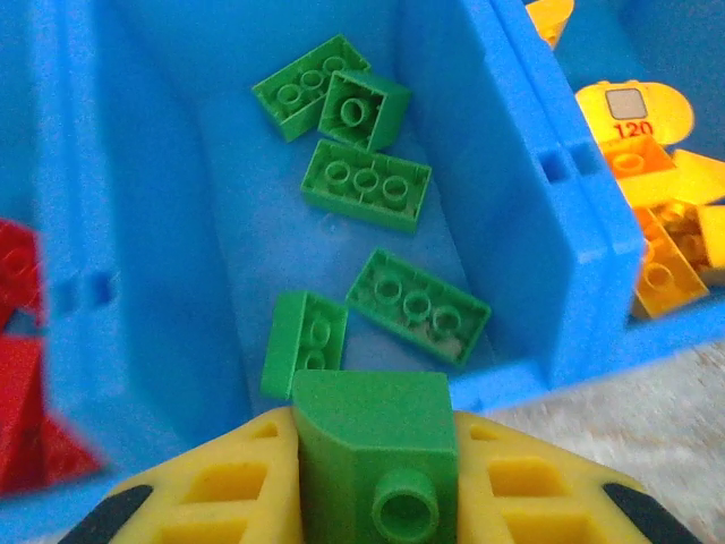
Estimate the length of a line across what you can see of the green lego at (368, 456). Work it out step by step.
Actual size ≈ 2.6 cm
Endpoints: (300, 456), (458, 456)
Apparent size = 458 - 300 = 158 px
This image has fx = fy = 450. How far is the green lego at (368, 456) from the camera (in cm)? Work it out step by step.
Depth = focal length · actual size / apparent size = 450 · 2.6 / 158 = 7.4 cm
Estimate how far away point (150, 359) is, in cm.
13.6
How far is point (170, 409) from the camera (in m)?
0.139
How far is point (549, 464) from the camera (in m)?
0.068
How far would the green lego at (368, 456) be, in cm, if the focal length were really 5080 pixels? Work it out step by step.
Depth = focal length · actual size / apparent size = 5080 · 2.6 / 158 = 83.6 cm
